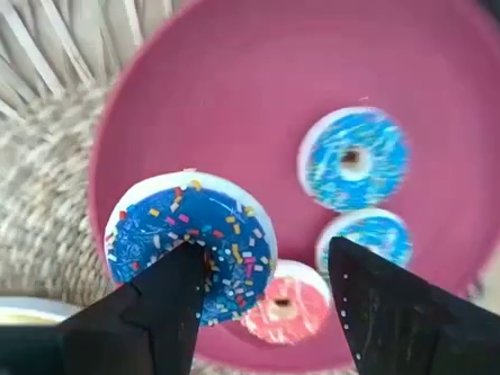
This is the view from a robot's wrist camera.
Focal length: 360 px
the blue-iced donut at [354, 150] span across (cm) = 4.8
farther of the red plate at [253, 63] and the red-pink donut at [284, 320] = red-pink donut
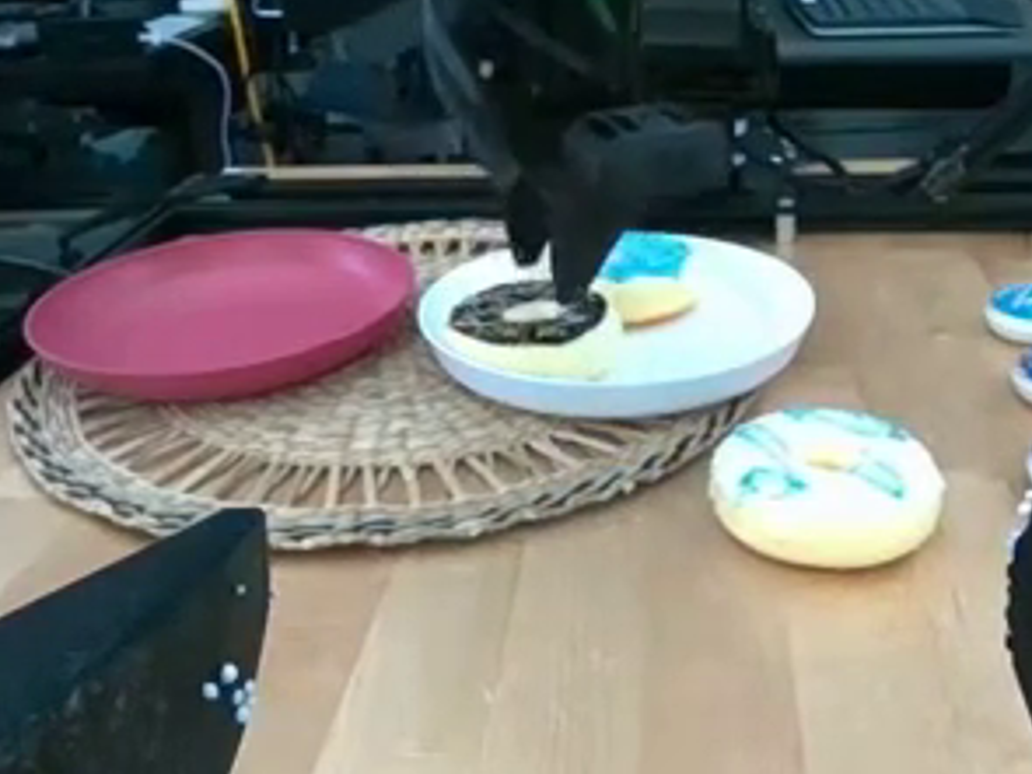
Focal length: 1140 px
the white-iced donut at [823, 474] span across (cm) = 8.1
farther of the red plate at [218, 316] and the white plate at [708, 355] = red plate
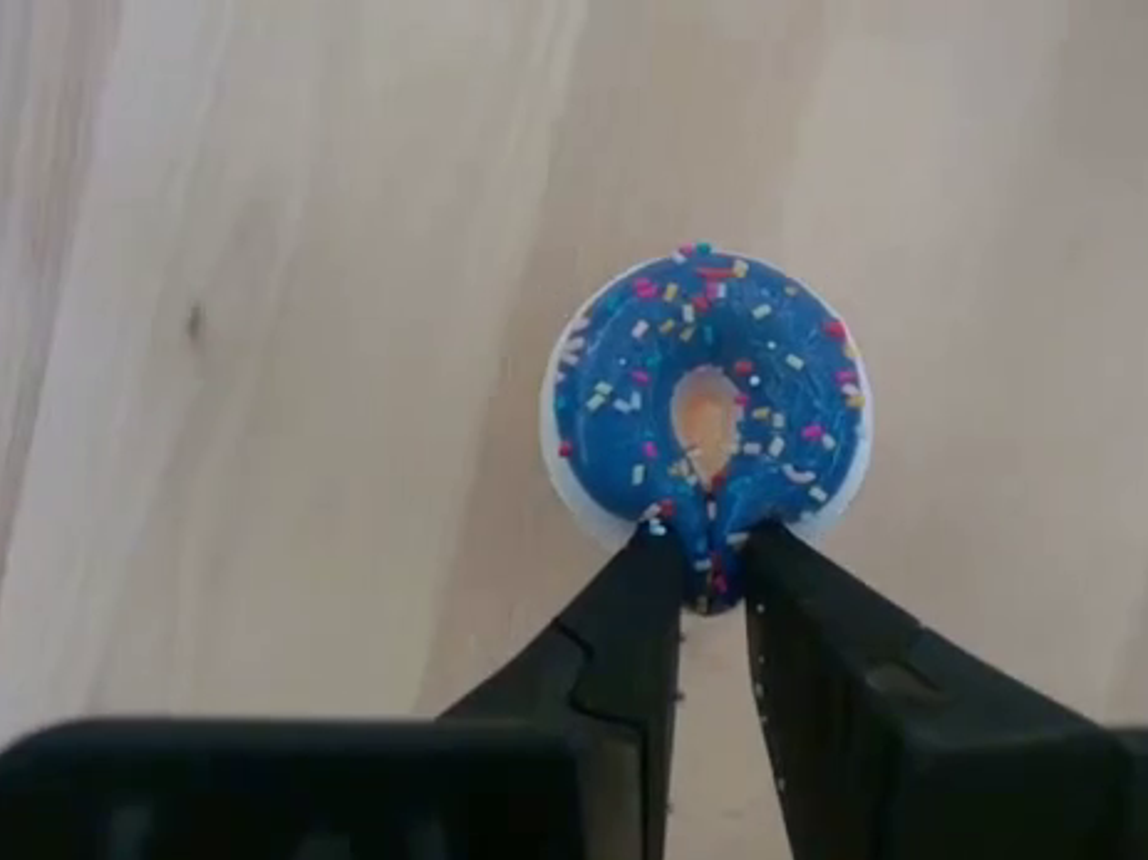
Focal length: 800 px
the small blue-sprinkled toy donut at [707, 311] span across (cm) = 4.3
